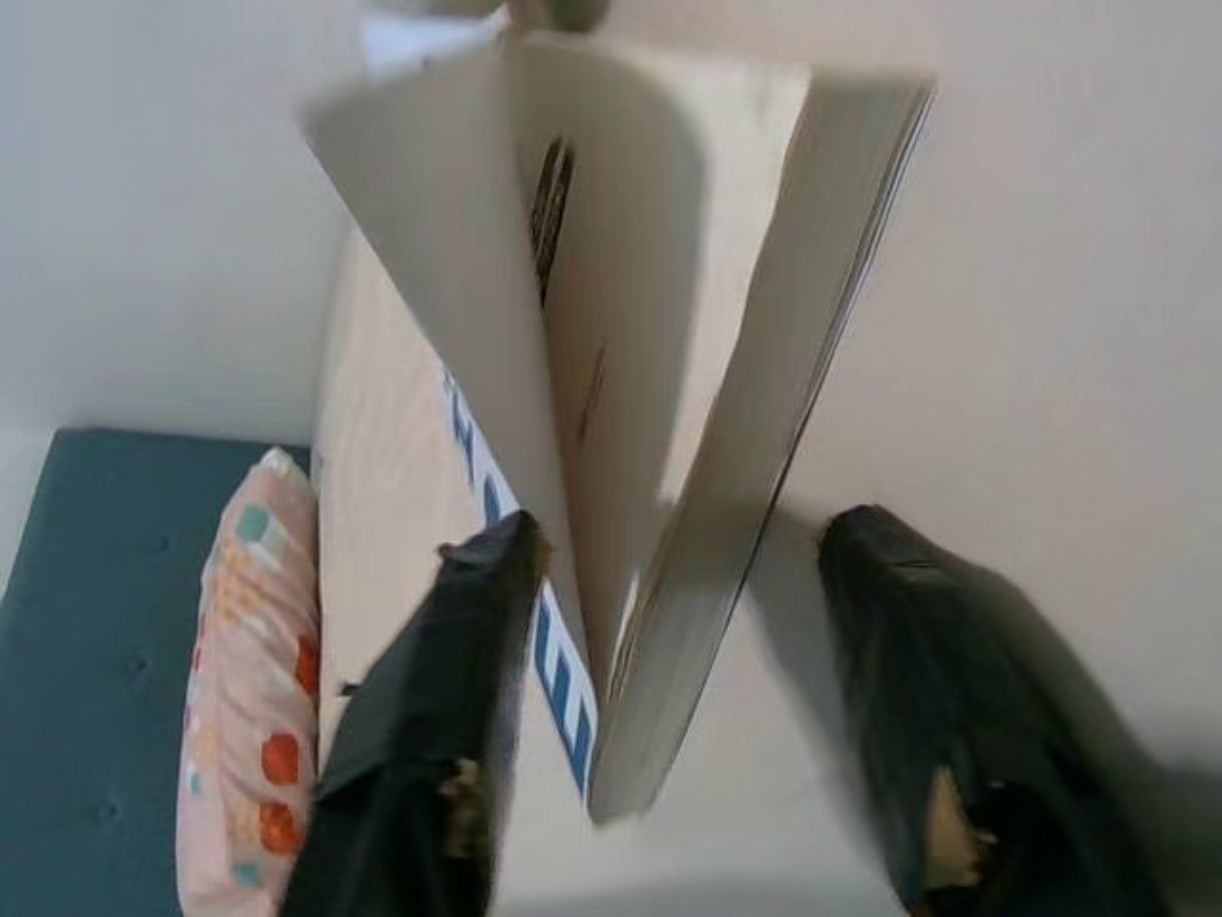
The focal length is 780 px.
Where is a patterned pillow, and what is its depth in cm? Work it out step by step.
Location: (249, 768)
Edges: (189, 679), (318, 689)
Size in pixels = sqrt((318 - 189)**2 + (689 - 679)**2) = 129 px
Physical size ~ 13.9 cm
Distance from the camera = focal length * physical size / size in pixels = 780 * 13.9 / 129 = 84.0 cm
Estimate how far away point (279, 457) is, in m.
0.984
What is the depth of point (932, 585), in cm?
7.9
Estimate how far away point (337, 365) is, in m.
0.934
